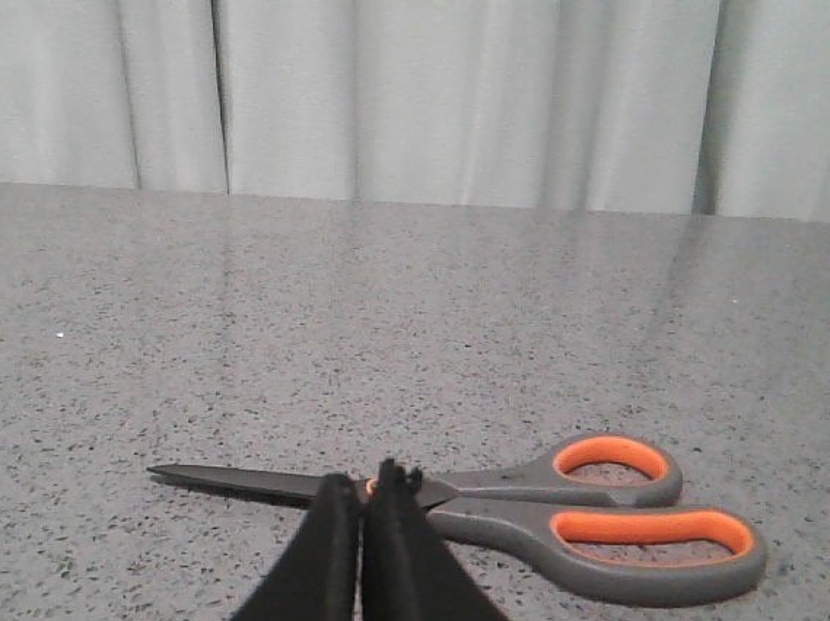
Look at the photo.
> Give me the side offset to the scissors at pixel <530, 510>, measured from the fingertips.
A: right by 5.7cm B: left by 5.7cm
A
> Would moving the gripper 4cm in its pointing direction leave it still before the scissors at pixel <530, 510>?
A: Yes B: No
A
